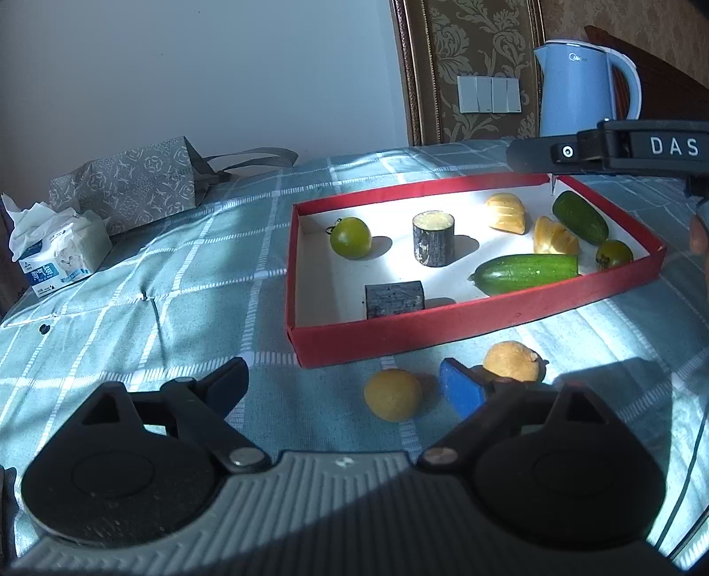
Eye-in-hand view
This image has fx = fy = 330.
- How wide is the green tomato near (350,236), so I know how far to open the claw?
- approx. 34mm
